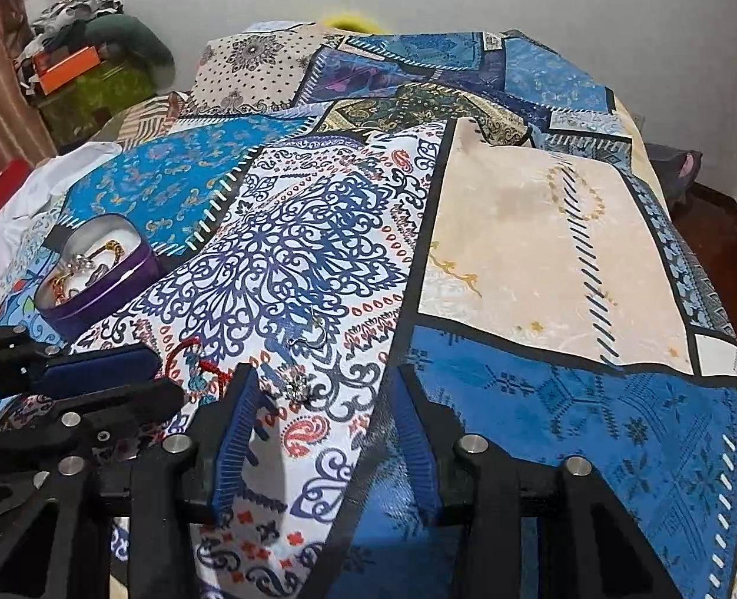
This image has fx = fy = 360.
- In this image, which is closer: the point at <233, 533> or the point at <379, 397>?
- Going with the point at <233, 533>.
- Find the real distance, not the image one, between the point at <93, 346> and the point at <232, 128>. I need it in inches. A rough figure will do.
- The distance is about 13 in.
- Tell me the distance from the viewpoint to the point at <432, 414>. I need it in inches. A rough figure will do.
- Depth: 4 in.
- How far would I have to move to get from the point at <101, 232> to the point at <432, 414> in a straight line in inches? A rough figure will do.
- Around 11 in, point to point.
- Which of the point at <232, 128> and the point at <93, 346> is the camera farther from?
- The point at <232, 128> sits farther back.
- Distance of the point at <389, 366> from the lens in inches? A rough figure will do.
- 5 in or so.
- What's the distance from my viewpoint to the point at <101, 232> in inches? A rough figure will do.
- Depth: 9 in.
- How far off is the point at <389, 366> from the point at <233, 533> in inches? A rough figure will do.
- Just about 3 in.
